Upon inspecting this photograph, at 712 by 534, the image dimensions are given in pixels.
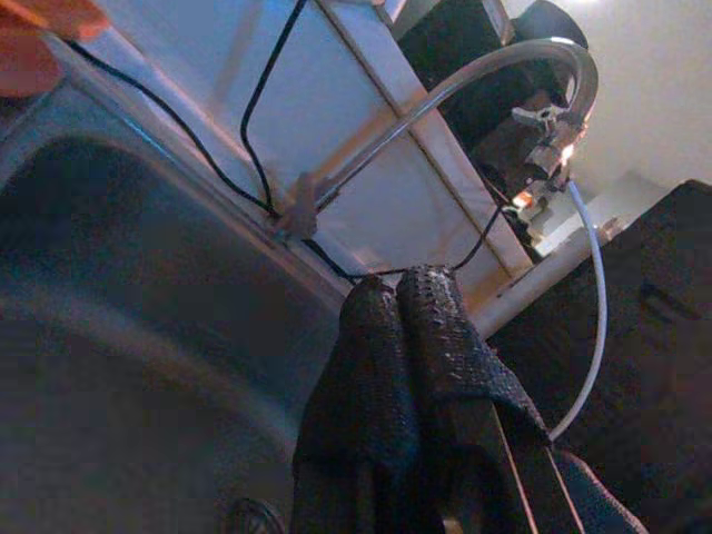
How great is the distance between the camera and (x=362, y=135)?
52.2 cm

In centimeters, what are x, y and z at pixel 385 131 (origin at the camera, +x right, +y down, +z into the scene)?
(2.7, -15.1, 48.1)

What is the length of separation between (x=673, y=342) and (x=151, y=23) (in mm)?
623

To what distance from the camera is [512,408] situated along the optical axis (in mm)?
61

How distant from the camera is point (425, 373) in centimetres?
6.5

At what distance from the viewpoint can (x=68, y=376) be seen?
36.9cm

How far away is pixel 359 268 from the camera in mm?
628

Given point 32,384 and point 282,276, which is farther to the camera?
point 282,276

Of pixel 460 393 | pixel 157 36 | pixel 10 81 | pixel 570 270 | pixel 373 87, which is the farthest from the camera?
pixel 570 270

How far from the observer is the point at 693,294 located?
0.497 m

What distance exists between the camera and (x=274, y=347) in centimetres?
52.2

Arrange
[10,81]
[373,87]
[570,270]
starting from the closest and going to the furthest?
1. [10,81]
2. [373,87]
3. [570,270]

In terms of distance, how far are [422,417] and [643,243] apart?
0.601 m

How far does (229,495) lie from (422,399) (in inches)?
18.08

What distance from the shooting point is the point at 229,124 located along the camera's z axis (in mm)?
474

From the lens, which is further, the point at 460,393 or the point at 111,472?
the point at 111,472

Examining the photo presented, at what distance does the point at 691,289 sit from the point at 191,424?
0.564m

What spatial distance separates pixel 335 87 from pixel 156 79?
7.09 inches

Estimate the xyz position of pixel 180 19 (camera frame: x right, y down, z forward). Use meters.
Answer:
(-0.168, -0.235, 0.410)

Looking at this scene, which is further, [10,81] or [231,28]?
[231,28]

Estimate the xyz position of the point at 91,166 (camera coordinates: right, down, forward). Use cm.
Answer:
(-20.0, -7.8, 32.7)

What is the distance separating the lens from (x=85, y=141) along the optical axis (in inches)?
12.13

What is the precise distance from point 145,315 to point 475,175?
418mm
